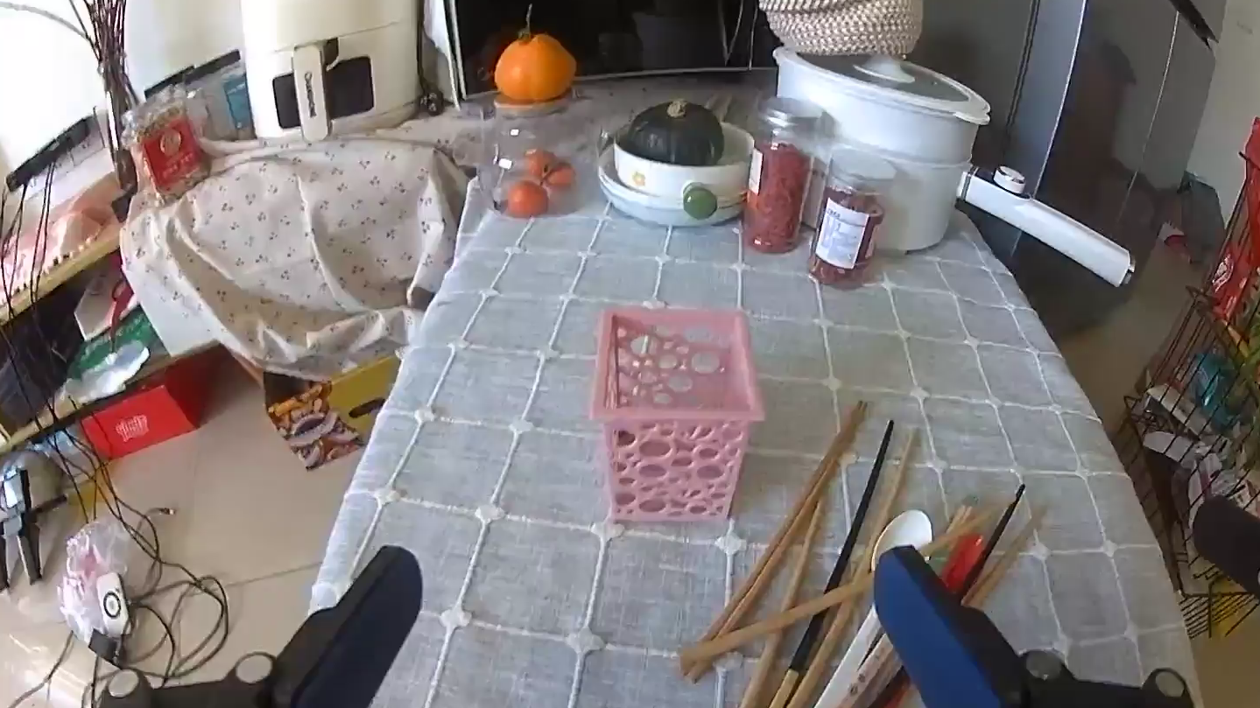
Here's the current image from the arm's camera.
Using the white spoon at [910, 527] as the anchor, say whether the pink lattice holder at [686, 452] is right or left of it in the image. Left
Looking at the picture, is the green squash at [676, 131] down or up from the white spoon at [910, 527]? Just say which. Up
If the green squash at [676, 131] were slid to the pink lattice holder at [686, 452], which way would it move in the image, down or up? Down
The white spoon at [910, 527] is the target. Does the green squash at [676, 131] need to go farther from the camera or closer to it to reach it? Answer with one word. Closer
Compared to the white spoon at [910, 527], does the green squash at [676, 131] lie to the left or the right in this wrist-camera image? Left
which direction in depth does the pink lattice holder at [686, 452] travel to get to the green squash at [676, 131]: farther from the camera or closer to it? Farther
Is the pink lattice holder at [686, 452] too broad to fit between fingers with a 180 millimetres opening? No
